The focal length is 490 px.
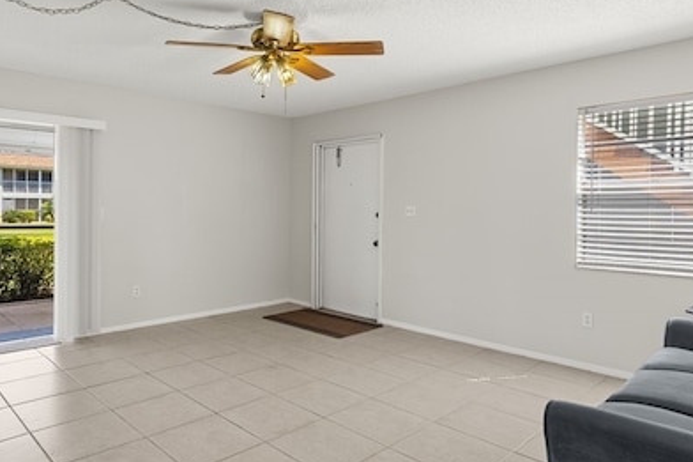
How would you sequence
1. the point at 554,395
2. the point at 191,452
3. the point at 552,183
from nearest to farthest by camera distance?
the point at 191,452
the point at 554,395
the point at 552,183

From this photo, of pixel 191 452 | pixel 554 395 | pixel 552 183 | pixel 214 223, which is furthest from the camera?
pixel 214 223

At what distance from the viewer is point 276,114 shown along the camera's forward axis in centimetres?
614

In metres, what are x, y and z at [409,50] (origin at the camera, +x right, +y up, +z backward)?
(0.45, 1.36, -3.75)

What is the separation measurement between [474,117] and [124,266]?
3737 millimetres

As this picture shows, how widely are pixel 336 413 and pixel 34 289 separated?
5189mm

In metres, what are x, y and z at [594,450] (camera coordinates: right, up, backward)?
(0.80, -0.72, -1.80)

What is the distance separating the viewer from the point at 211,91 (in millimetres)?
4833

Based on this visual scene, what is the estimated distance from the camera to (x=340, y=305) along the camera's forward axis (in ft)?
20.1

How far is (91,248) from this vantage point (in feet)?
14.7

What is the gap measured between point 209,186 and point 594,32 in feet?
12.9

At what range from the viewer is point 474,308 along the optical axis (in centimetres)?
489

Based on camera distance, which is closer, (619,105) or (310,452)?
(310,452)

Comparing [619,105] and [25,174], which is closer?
[619,105]

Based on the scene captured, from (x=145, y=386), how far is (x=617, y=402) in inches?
111

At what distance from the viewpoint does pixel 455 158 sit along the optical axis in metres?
4.93

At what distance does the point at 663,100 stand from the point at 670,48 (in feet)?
1.17

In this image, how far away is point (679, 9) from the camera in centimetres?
317

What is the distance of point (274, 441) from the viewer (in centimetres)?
274

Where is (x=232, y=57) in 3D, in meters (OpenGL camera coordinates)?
(-0.92, 1.38, -3.78)

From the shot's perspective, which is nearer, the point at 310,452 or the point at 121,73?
the point at 310,452

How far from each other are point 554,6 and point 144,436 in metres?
3.42

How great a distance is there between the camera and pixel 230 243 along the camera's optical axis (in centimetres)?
585
